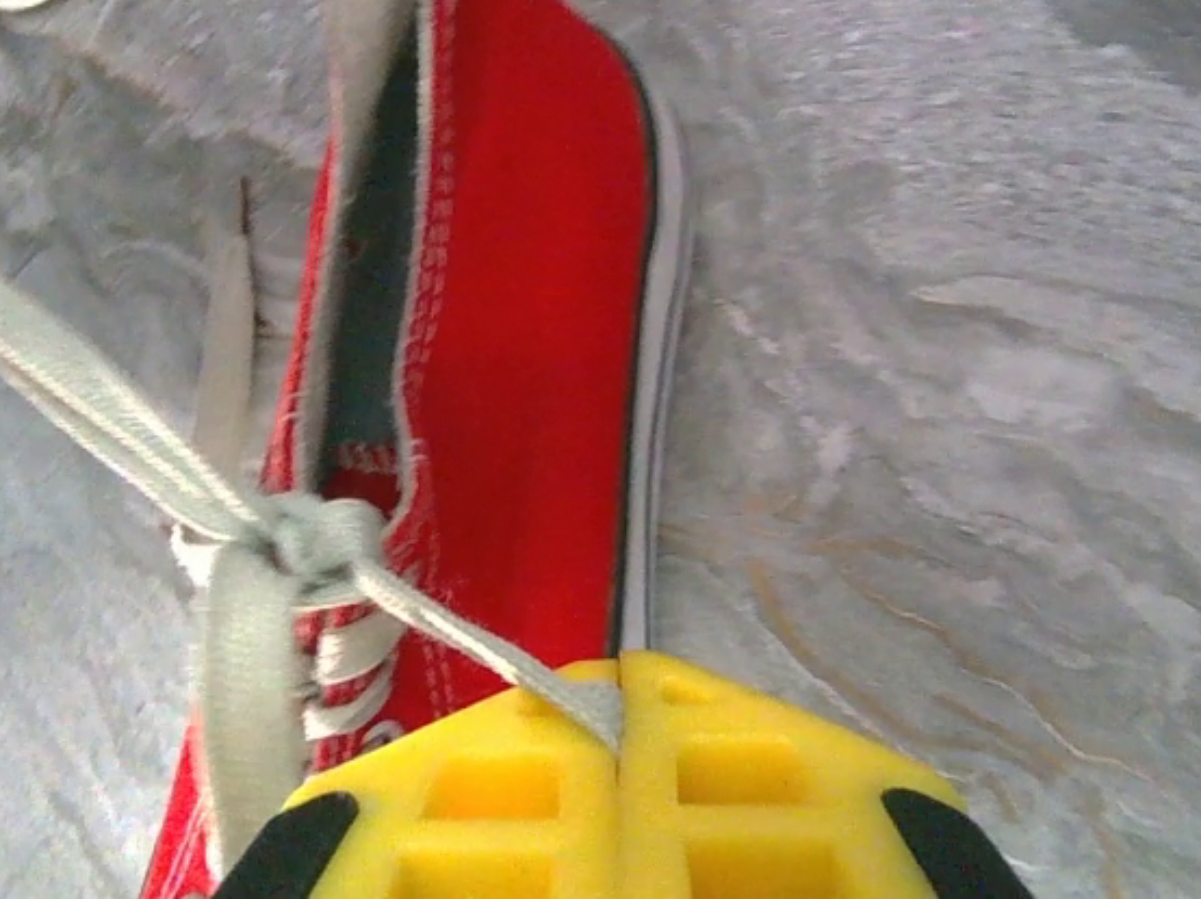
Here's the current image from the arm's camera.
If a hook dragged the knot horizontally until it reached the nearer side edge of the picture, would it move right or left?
Left.
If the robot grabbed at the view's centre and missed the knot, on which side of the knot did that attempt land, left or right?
Right.
